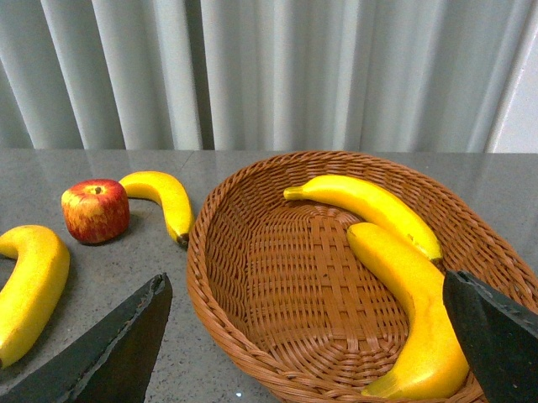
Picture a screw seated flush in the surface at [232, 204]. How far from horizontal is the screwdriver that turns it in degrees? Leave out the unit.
17
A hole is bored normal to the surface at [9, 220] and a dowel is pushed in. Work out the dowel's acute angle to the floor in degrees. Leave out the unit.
90
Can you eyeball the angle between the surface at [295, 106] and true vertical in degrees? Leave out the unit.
1
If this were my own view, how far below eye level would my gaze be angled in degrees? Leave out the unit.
29
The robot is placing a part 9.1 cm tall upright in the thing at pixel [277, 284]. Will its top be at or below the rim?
no
